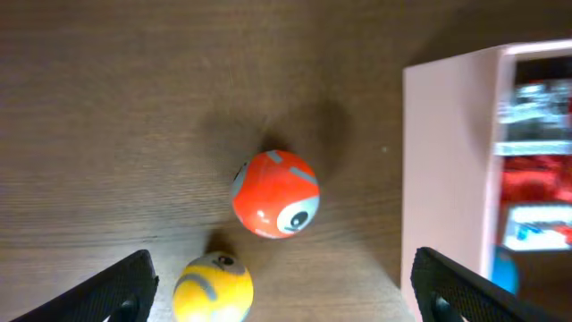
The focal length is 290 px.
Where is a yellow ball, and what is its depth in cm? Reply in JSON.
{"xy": [213, 294], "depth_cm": 19.7}
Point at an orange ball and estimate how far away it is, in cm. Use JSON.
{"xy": [274, 192], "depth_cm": 17.5}
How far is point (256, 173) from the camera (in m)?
0.182
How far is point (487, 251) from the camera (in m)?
0.131
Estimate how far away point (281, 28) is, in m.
0.216
